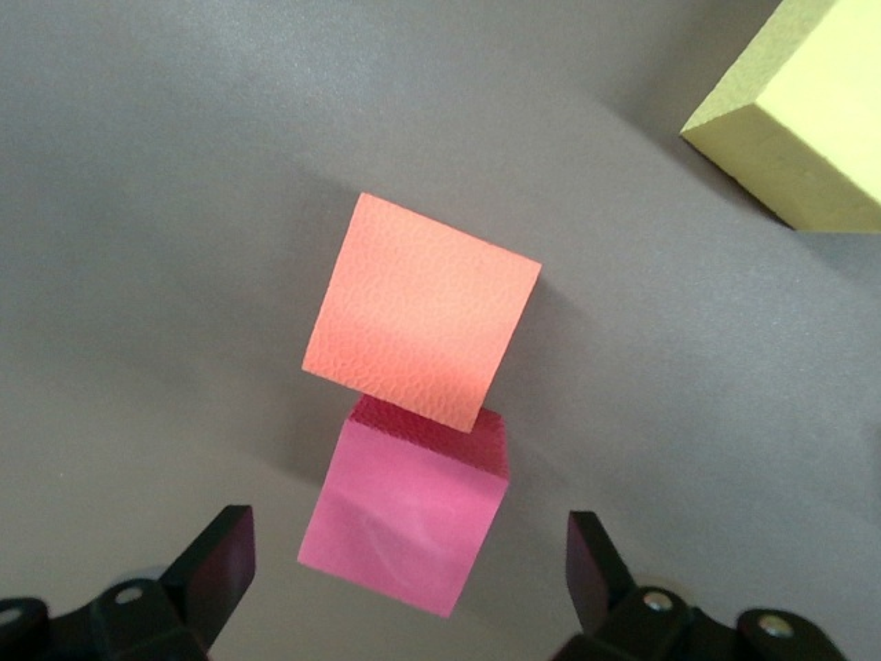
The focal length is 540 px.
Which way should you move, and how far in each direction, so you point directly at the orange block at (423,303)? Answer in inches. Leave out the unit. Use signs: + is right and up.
(0, 3)
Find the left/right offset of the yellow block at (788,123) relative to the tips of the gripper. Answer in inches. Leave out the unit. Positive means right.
4
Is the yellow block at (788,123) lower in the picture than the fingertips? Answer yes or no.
no
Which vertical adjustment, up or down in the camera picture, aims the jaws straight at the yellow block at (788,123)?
up
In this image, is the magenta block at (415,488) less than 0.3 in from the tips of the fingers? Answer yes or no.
no
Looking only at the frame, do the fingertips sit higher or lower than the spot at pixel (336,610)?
higher
